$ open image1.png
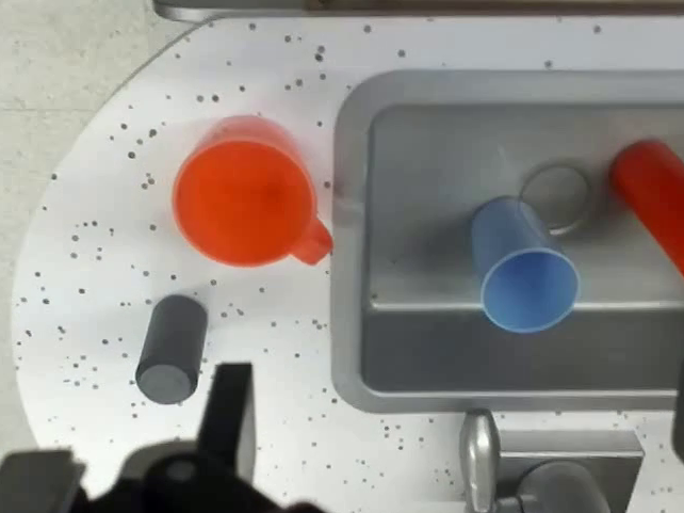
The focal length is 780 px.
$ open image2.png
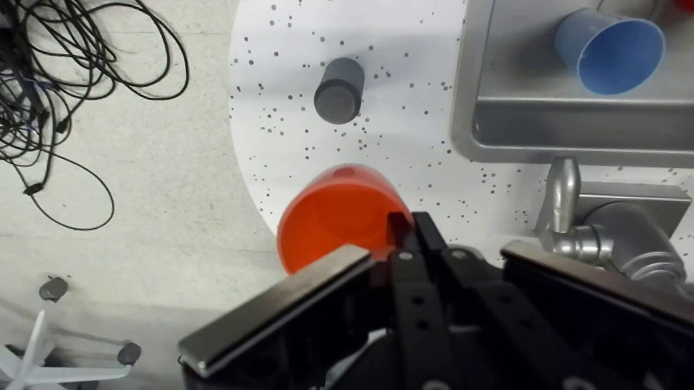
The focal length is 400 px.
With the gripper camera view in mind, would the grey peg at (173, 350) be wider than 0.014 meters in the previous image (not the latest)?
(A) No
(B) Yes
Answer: B
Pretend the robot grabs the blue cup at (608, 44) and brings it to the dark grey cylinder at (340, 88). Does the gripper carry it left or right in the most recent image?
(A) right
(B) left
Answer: B
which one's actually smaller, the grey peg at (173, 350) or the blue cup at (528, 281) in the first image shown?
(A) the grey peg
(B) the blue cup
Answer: A
